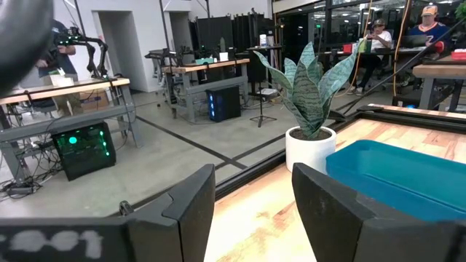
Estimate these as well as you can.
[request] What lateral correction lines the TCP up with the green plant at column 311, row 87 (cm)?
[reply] 11.1 cm right.
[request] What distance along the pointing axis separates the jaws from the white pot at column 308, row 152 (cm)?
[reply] Approximately 30.0 cm.
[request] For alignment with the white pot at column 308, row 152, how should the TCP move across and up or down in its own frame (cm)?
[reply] 12.4 cm right; 12.6 cm down.
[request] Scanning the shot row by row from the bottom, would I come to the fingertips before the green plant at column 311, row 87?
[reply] Yes.
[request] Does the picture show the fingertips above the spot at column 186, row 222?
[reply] Yes.
